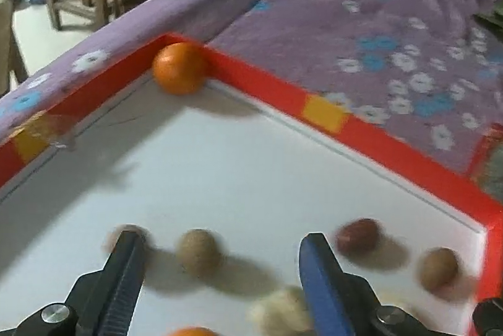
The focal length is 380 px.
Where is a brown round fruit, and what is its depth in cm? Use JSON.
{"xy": [201, 252], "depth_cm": 16.4}
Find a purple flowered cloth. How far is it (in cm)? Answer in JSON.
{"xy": [410, 38], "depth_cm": 34.2}
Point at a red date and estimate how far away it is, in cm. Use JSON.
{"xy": [359, 236], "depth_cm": 17.9}
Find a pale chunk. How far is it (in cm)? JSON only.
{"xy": [278, 313], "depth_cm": 13.8}
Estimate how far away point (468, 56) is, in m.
0.341
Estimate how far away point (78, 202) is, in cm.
19.3
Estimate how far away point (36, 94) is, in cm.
23.8
